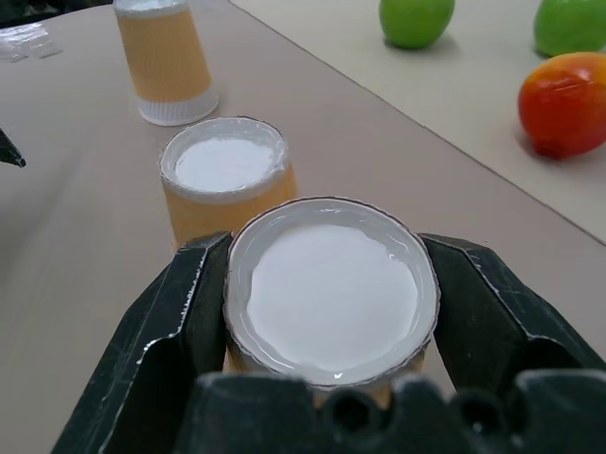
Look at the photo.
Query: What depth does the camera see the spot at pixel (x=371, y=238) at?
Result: 94mm.
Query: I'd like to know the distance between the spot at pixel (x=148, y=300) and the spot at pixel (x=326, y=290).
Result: 39mm.
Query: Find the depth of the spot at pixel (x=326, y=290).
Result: 86mm.
